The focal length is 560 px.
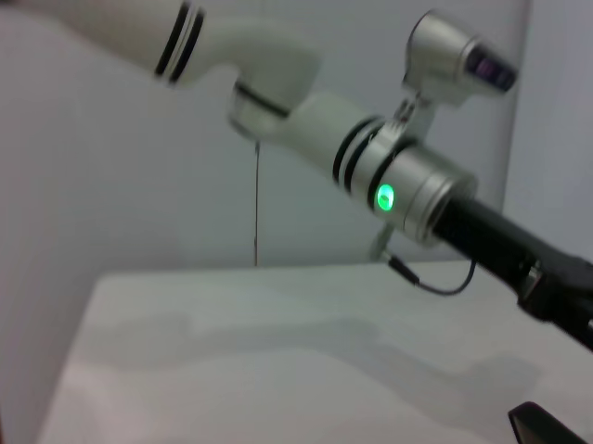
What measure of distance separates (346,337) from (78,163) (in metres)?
0.426

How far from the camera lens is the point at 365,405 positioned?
42.8cm

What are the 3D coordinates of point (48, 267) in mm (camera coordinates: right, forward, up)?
(-331, 762, -61)

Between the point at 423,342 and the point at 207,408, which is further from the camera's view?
the point at 423,342

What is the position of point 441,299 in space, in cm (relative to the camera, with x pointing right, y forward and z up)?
(16.6, 64.3, -8.9)

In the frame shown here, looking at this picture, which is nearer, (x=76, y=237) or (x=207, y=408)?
(x=207, y=408)

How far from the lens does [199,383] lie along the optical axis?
0.440 meters

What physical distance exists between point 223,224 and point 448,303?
325 mm

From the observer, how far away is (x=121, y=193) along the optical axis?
75.0cm

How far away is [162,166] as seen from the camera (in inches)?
29.47

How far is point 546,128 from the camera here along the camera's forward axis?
0.748 meters

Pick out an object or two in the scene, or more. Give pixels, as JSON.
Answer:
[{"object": "case", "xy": [542, 424]}]

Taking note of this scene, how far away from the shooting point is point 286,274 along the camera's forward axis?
2.235ft

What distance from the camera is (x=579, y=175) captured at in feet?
2.248

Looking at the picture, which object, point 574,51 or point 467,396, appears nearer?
point 467,396

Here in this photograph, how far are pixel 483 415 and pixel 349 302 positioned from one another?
0.218 meters

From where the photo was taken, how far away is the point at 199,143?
0.748 meters

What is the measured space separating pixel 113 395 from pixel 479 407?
278 mm
